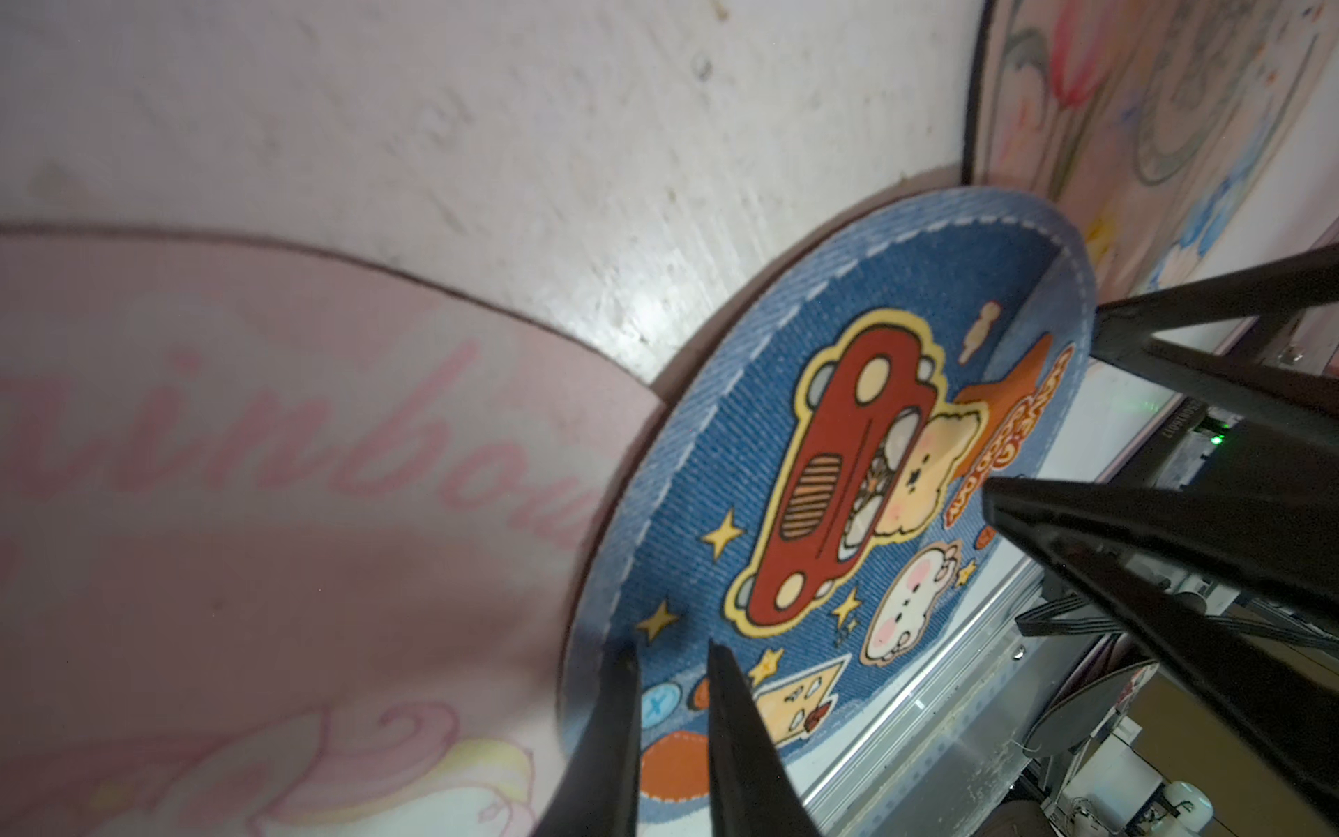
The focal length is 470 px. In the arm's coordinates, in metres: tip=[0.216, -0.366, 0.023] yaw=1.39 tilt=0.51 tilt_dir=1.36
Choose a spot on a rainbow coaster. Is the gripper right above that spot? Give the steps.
Rainbow coaster: at (253, 508)
Where the gripper would land: (657, 656)
Gap right in the picture ≈ -0.050 m
Gap up in the picture ≈ 0.055 m
Picture right, in the arm's axes = (cos(yaw), sin(yaw)) = (cos(1.39), sin(1.39)) = (0.180, 0.984)
Picture up, in the arm's axes = (-sin(yaw), cos(yaw)) = (-0.984, 0.180)
Move = gap right × picture right + gap up × picture up = -0.050 × (0.180, 0.984) + 0.055 × (-0.984, 0.180) = (-0.063, -0.039) m
Goal = tip + move = (0.216, -0.366) + (-0.063, -0.039) = (0.153, -0.405) m
Length of the move = √((-0.063)² + (-0.039)²) = 0.074 m
Lined up (within 0.02 m)? 0.074 ≥ 0.02, so no
